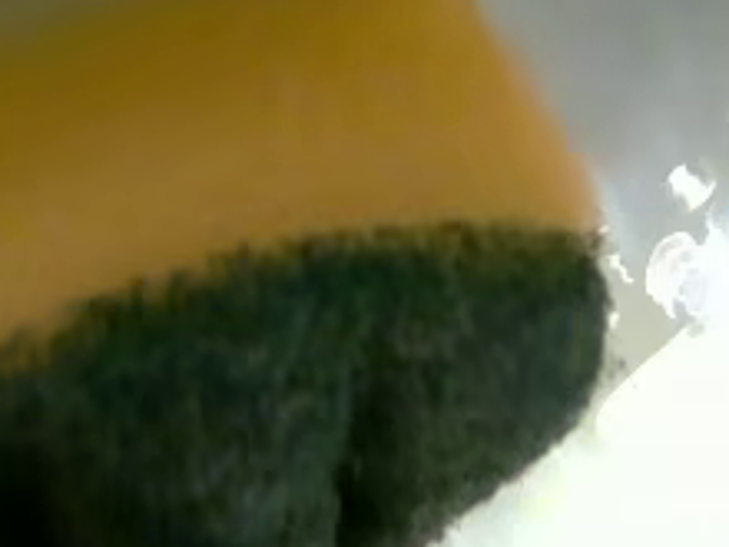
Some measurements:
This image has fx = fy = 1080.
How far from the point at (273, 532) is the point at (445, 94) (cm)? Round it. Around 3 cm.
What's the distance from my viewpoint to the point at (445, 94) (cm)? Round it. Maybe 8 cm.
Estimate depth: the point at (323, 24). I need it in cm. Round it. Close to 7 cm.
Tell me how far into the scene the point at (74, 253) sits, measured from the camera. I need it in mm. I'd say 68 mm.
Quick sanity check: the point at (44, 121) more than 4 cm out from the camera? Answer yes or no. yes
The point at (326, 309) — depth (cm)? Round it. 7 cm, roughly.
